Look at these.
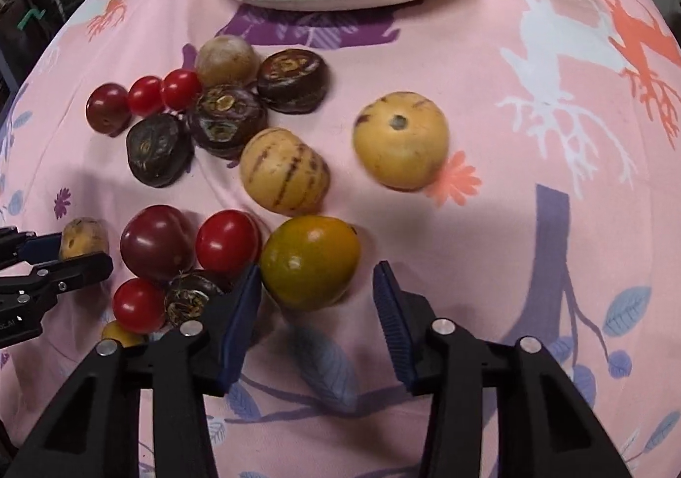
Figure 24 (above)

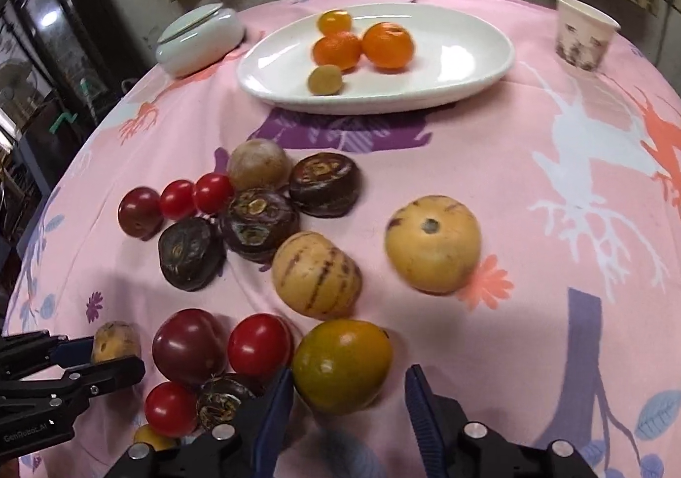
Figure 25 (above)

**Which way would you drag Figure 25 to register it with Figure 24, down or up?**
up

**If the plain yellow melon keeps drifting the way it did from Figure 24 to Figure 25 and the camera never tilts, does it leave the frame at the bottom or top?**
bottom

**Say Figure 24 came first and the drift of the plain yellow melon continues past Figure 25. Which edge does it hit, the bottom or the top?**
the bottom

